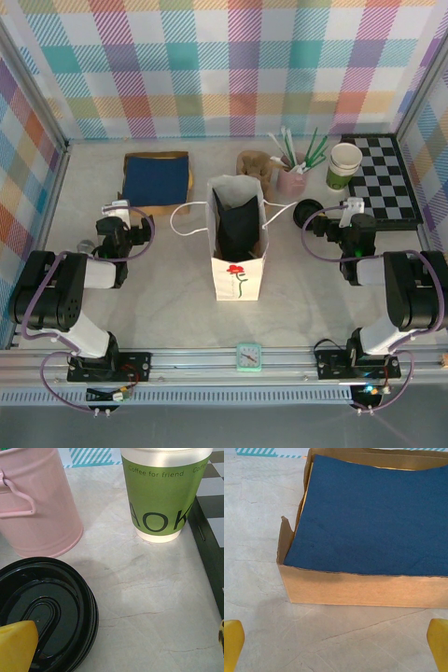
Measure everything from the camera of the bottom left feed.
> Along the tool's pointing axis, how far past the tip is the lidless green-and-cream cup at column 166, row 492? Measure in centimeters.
10.4
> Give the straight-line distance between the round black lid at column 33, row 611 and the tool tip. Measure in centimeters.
9.0
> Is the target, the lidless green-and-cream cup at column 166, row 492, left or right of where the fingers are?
right
